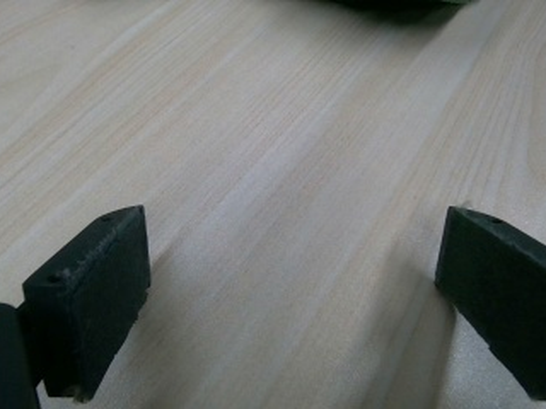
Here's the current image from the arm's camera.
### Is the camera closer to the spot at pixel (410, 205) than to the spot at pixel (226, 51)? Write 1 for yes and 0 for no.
1

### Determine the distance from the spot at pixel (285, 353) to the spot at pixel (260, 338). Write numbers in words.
eight millimetres

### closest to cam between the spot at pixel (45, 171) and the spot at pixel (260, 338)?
the spot at pixel (260, 338)

